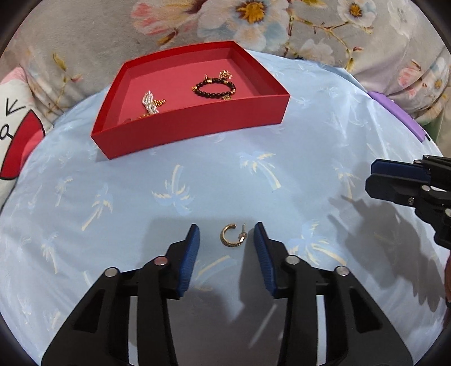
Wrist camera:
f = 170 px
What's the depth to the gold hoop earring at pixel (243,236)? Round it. The depth of the gold hoop earring at pixel (243,236) is 12 centimetres.
